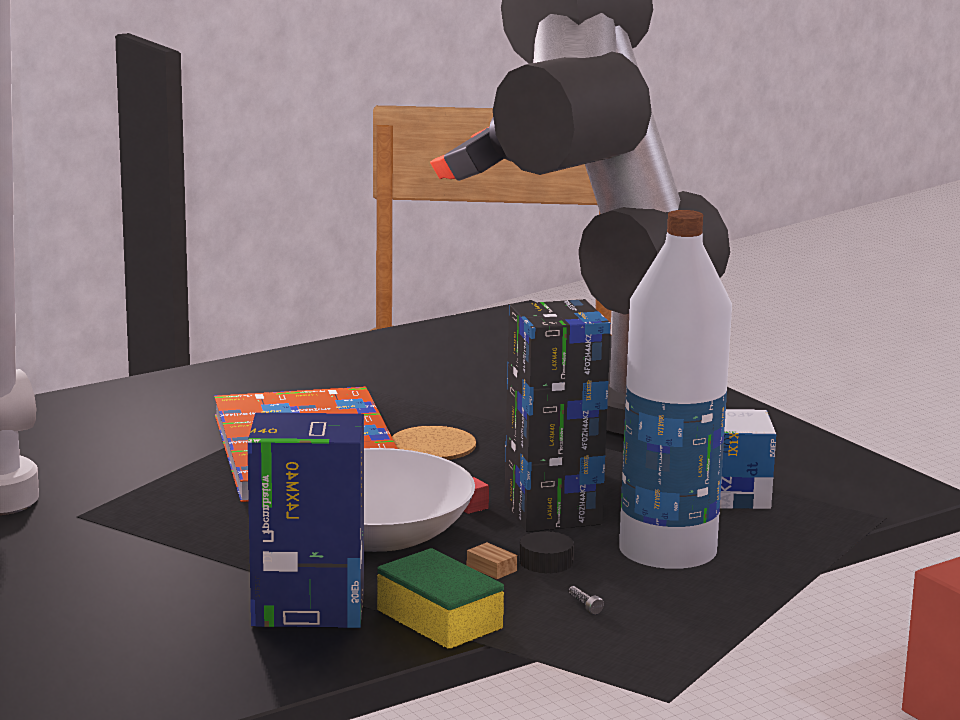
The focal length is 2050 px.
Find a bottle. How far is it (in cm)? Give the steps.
Location: (675, 404)
Opposite edges: (665, 567), (686, 210)
Span in pixels = sqrt((686 - 665)**2 + (567 - 210)**2) = 358 px
Actual span ~ 31.6 cm
Depth = focal length * actual span / span in pixels = 2050 * 31.6 / 358 = 180.9 cm
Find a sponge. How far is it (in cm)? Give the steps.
Location: (440, 598)
Opposite edges: (377, 567), (500, 628)
Span in pixels = sqrt((500 - 377)**2 + (628 - 567)**2) = 137 px
Actual span ~ 11.4 cm
Depth = focal length * actual span / span in pixels = 2050 * 11.4 / 137 = 170.6 cm
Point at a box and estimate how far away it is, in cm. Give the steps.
Location: (556, 414)
Opposite edges: (554, 528), (560, 301)
Span in pixels = sqrt((560 - 554)**2 + (528 - 301)**2) = 227 px
Actual span ~ 20.8 cm
Depth = focal length * actual span / span in pixels = 2050 * 20.8 / 227 = 187.8 cm
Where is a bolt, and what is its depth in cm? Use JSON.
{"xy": [589, 601], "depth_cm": 170.9}
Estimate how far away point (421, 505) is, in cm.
189.9
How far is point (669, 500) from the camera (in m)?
1.78
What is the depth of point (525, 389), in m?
1.84
